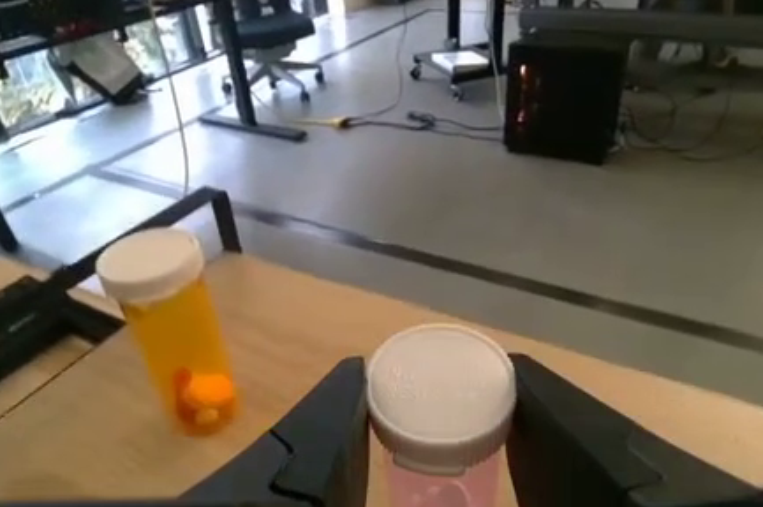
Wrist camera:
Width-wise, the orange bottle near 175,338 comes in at 23 mm.
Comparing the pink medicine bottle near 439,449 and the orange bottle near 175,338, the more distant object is the orange bottle.
